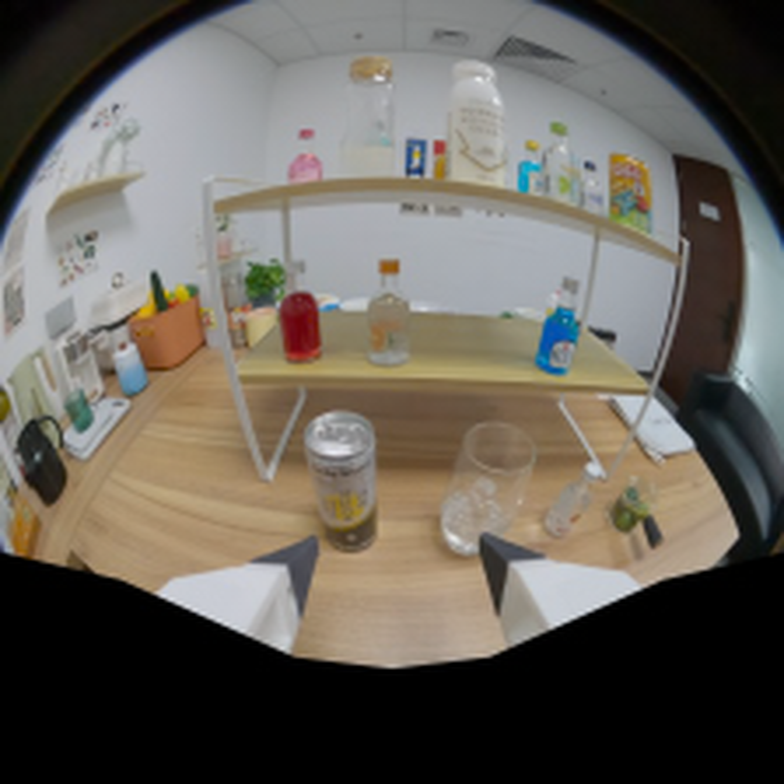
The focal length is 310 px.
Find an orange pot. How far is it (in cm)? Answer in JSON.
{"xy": [169, 330], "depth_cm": 57.0}
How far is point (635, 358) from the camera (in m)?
2.18
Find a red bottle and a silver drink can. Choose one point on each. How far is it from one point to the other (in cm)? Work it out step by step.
Red bottle: pixel (302, 327), depth ≈ 27.2 cm
Silver drink can: pixel (344, 481), depth ≈ 22.1 cm
Gap in the image plane ≈ 13.6 cm
Depth gap = 27.2 - 22.1 = 5.1 cm
Straight-line distance = √(gap in the image plane² + depth gap²) = √(13.6² + 5.1²) = 14.5 cm
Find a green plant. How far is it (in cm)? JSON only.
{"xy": [264, 281], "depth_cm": 129.1}
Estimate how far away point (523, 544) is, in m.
0.29
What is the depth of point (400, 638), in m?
0.20
